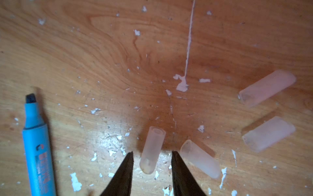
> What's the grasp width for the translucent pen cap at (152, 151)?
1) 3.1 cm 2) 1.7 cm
2
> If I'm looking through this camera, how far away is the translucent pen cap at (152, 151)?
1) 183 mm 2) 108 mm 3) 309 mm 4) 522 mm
2
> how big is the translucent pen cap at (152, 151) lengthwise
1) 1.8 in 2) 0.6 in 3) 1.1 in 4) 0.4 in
1
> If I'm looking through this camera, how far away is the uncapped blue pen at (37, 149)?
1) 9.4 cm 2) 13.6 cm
1
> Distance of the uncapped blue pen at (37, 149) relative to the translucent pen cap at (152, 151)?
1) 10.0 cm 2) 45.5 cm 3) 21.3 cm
1
